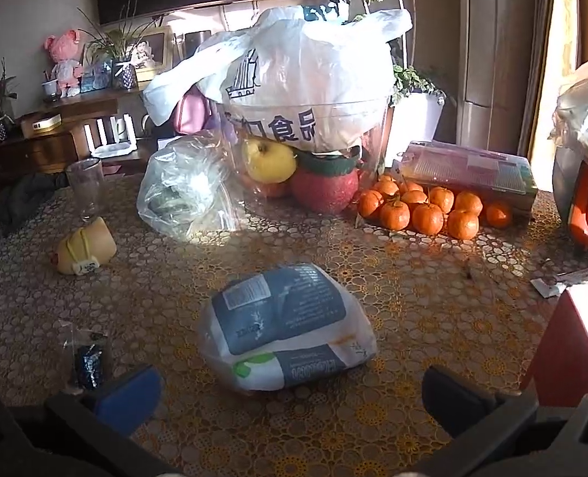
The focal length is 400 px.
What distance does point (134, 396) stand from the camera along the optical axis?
9.7 cm

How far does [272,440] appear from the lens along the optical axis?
9.38 inches

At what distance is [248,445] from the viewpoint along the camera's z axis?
0.235 meters

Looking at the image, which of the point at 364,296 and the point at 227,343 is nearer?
the point at 227,343

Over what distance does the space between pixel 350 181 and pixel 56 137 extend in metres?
1.820

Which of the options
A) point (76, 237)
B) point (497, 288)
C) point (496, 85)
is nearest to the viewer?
point (497, 288)

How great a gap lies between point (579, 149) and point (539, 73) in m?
1.104

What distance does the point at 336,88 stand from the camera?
1.293ft

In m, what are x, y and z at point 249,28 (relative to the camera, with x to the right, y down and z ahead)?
(-0.050, -0.244, 0.423)

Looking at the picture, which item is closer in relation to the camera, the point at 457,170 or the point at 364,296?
the point at 364,296

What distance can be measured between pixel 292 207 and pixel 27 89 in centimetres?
224.5

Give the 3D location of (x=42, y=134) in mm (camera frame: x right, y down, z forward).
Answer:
(-1266, -551, 1731)

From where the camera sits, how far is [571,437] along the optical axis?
5.8 cm

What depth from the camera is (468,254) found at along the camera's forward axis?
41.1cm

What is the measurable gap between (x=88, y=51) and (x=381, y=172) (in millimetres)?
1963

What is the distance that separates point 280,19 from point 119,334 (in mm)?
357

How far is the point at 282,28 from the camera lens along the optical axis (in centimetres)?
38.9

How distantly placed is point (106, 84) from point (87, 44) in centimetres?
27.1

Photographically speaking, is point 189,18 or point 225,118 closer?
point 225,118

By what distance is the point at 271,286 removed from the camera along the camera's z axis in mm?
290

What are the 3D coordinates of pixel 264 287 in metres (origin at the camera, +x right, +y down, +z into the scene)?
(-0.021, 0.034, 0.289)

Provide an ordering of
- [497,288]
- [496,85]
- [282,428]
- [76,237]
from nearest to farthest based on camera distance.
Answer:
[282,428] < [497,288] < [76,237] < [496,85]

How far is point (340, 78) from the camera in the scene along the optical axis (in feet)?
1.283
